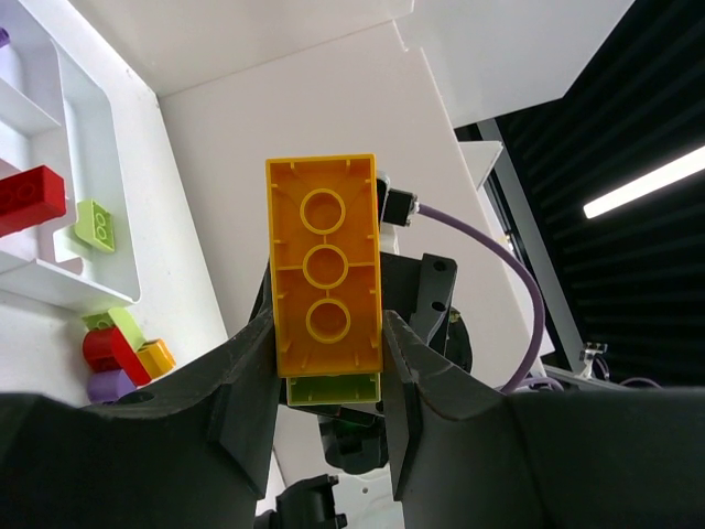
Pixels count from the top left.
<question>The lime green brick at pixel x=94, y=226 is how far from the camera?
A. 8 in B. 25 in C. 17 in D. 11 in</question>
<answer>C</answer>
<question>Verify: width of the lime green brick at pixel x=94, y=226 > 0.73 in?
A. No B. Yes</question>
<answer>B</answer>
